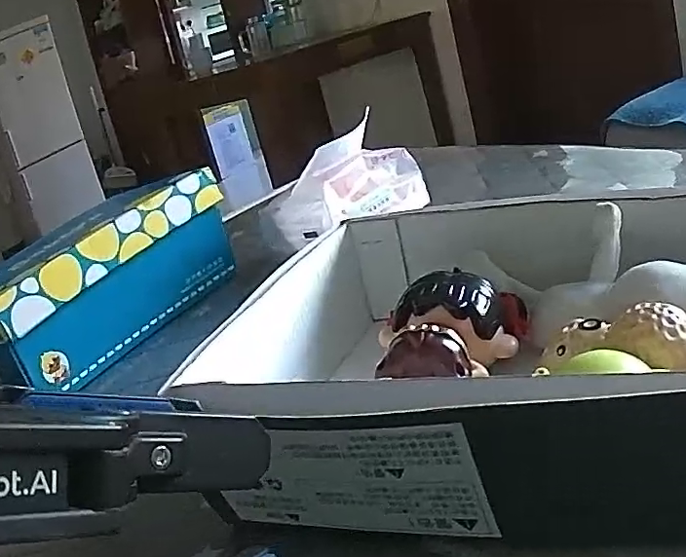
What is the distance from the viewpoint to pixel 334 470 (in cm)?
25.5

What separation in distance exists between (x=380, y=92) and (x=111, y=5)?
8.217ft

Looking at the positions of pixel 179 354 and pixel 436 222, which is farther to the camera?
pixel 179 354

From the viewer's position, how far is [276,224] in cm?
60.0

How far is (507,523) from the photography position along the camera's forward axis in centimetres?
23.9

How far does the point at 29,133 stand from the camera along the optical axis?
4.022 meters

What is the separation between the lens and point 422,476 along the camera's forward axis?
24.0 centimetres

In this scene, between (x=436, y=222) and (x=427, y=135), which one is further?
(x=427, y=135)

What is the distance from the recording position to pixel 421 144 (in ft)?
9.558

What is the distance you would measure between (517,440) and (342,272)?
0.223 metres

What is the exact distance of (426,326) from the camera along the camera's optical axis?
12.34 inches

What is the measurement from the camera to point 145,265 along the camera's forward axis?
55.5 centimetres

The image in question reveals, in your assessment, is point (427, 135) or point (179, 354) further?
point (427, 135)

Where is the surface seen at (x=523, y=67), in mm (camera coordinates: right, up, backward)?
(643, 806, -2591)

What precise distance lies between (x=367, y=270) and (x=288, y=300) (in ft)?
0.264

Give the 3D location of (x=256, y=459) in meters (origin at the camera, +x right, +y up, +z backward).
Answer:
(-0.023, -0.046, -0.183)

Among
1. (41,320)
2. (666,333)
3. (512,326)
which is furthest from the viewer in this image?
(41,320)

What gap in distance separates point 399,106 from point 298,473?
2.744 meters

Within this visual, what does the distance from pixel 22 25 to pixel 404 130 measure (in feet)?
8.708

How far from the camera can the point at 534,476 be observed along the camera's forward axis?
0.222 m

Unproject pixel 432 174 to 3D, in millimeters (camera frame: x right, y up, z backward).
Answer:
(92, 110, -762)

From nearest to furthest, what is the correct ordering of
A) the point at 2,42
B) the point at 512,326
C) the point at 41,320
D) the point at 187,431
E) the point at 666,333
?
the point at 187,431
the point at 666,333
the point at 512,326
the point at 41,320
the point at 2,42

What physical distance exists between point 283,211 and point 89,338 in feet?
0.603
